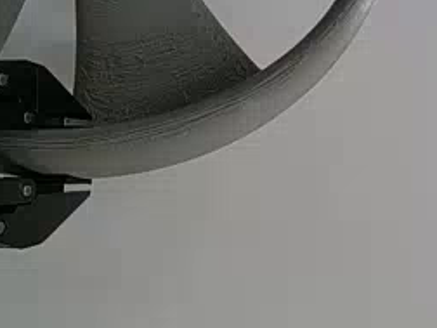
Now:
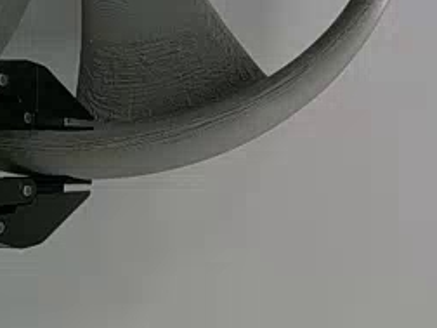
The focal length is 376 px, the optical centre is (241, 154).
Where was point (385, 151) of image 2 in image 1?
[314, 170]
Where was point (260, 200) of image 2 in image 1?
[219, 207]
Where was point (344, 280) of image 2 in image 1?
[279, 266]
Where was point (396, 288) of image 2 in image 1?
[317, 272]
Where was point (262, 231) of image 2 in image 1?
[220, 230]
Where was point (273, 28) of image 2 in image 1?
hidden
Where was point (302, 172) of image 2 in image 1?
[251, 186]
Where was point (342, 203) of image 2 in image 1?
[280, 209]
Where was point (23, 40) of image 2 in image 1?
hidden
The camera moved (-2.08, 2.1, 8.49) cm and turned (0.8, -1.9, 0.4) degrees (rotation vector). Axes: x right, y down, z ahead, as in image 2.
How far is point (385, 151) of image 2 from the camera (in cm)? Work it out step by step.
Same point in image 1: (314, 170)
Lens distortion: small
With the camera's turn undone = (314, 170) rotated by (-0.8, 1.9, -0.4) degrees = (327, 175)
Disparity in x = 327 - 385 = -58 px
Pixels from centre = 327 - 241 = 86 px
Depth = (focal length * move right - pixels from centre * move ahead) / disparity = (376 * (-2.08) - 86 * 8.49) / (-58) = (-782.08 - 730.14) / (-58) = -1512.22 / (-58) = 26.1 cm
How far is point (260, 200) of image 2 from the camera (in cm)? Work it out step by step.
Same point in image 1: (219, 207)
Lens distortion: small
With the camera's turn undone = (219, 207) rotated by (-0.8, 1.9, -0.4) degrees = (232, 212)
Disparity in x = 232 - 260 = -28 px
Pixels from centre = 232 - 241 = -9 px
Depth = (focal length * move right - pixels from centre * move ahead) / disparity = (376 * (-2.08) - (-9) * 8.49) / (-28) = (-782.08 - (-76.41)) / (-28) = -705.67 / (-28) = 25.2 cm
